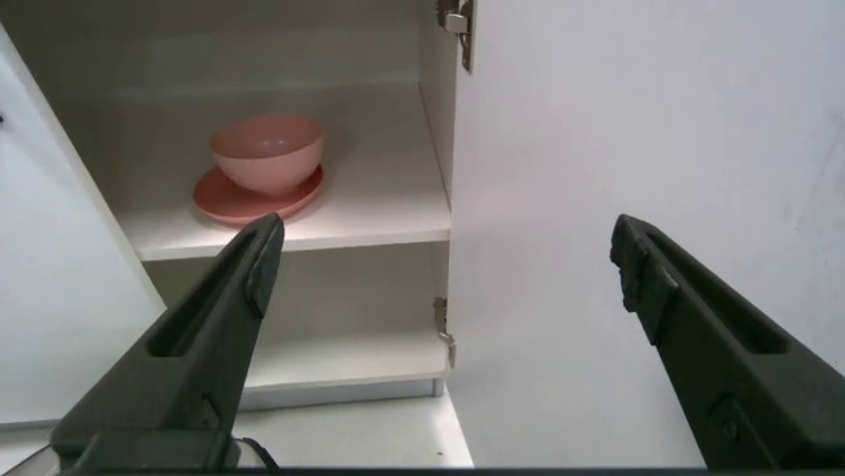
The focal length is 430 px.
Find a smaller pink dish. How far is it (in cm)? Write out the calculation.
Position in the image: (233, 205)
Edge pixels: (193, 197), (316, 195)
Apparent span = sqrt((316 - 193)^2 + (197 - 195)^2) = 123 px
True span: about 15.4 cm
Distance = focal length * true span / apparent span = 430 * 15.4 / 123 = 53.8 cm
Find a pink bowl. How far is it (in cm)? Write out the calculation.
Position in the image: (244, 147)
Edge pixels: (214, 153), (321, 153)
Apparent span = 321 - 214 = 107 px
True span: about 13.2 cm
Distance = focal length * true span / apparent span = 430 * 13.2 / 107 = 53.0 cm
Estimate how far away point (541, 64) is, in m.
0.245
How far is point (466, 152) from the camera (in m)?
0.402
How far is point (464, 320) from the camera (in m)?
0.511
